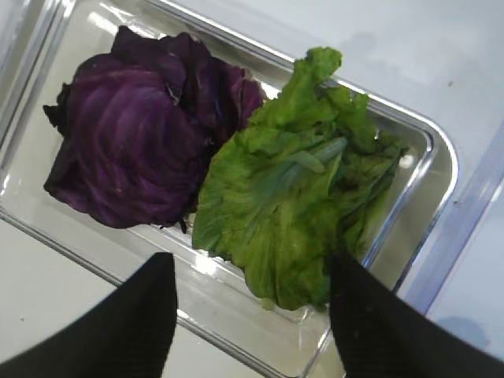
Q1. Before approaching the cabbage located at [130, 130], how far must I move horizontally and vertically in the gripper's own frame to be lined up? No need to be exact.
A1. Aligning the claw with the cabbage located at [130, 130] in gripper coordinates takes 62 mm left and 25 mm up.

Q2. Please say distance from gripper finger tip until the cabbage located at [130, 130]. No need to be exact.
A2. The cabbage located at [130, 130] lies roughly 112 mm from the fingertips.

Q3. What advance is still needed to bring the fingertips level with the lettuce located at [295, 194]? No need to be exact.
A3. Depth-wise, along the approach, the lettuce located at [295, 194] lies in front of the fingers by 75 mm.

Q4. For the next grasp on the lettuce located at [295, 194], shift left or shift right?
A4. With the gripper as reference, the lettuce located at [295, 194] sits to the right.

